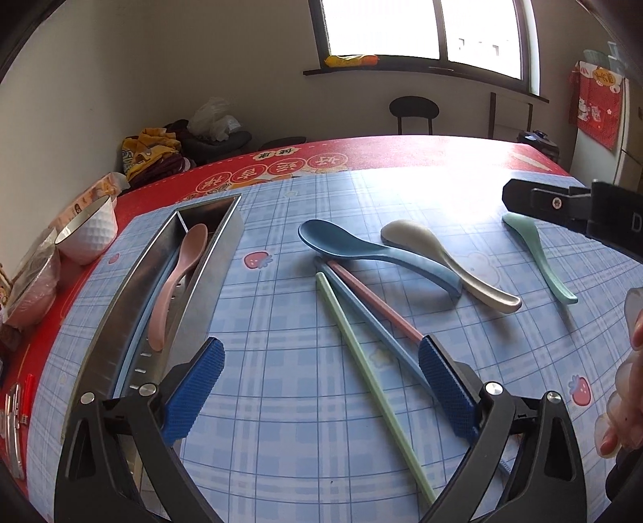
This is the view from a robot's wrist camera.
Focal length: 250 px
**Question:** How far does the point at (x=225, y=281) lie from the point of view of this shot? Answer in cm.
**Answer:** roughly 21 cm

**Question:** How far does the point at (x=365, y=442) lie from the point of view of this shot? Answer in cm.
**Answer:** roughly 11 cm

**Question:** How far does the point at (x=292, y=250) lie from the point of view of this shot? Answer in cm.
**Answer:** roughly 23 cm

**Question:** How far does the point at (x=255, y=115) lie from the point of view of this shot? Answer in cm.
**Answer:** roughly 101 cm

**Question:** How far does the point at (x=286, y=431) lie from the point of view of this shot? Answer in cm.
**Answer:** roughly 12 cm

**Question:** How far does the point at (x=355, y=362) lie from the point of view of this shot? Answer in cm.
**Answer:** roughly 14 cm

